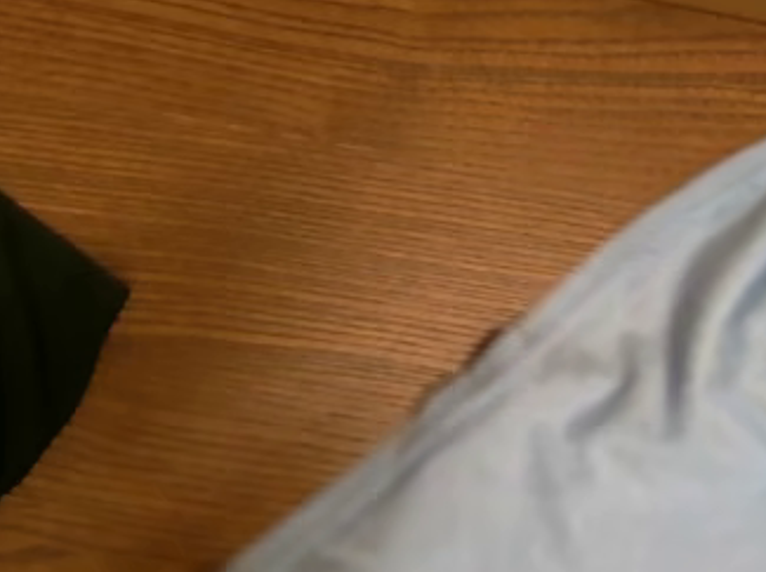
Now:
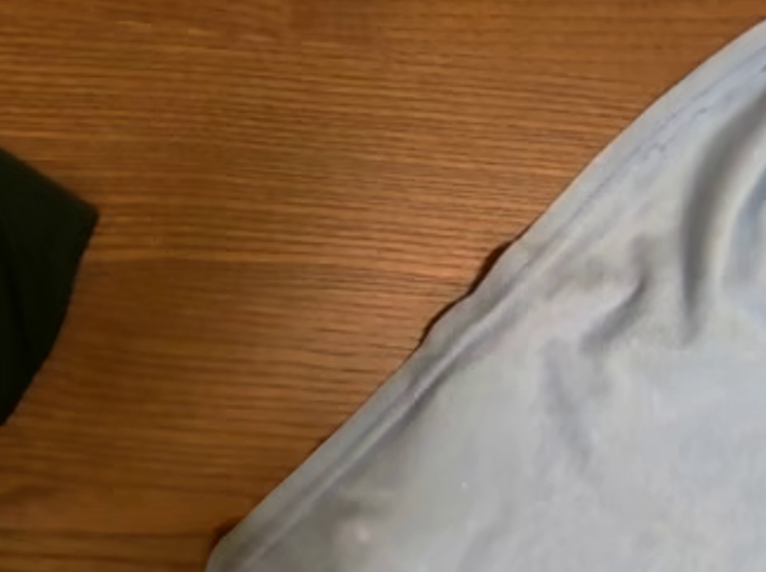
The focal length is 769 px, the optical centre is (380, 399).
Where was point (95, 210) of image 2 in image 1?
[126, 285]
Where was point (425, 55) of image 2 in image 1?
[446, 163]
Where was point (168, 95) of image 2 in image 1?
[203, 183]
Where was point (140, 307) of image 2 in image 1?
[159, 378]
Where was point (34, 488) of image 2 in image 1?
[41, 546]
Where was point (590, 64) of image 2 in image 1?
[598, 182]
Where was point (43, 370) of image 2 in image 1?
[61, 432]
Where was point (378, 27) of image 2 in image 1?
[404, 134]
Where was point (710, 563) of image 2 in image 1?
out of view
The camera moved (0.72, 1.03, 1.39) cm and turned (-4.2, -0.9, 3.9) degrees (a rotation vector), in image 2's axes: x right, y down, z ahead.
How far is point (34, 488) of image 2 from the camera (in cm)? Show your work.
Match in image 1: (41, 546)
Lens distortion: small
Corrected for the turn = (41, 546) rotated by (4.2, 0.9, -3.9) degrees = (68, 509)
Shift in x = 68 − 34 = 34 px
Pixels from centre = 68 − 380 = -312 px
Depth = (focal length × move right − pixels from centre × move ahead) / shift = (769 × 0.72 − (-312) × 1.39) / 34 = (553.68 − (-433.68)) / 34 = 987.36 / 34 = 29.0 cm
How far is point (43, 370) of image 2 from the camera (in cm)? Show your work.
Match in image 1: (61, 432)
Lens distortion: small
Corrected for the turn = (61, 432) rotated by (4.2, 0.9, -3.9) degrees = (77, 397)
Shift in x = 77 − 43 = 34 px
Pixels from centre = 77 − 380 = -303 px
Depth = (focal length × move right − pixels from centre × move ahead) / shift = (769 × 0.72 − (-303) × 1.39) / 34 = (553.68 − (-421.17)) / 34 = 974.85 / 34 = 28.7 cm
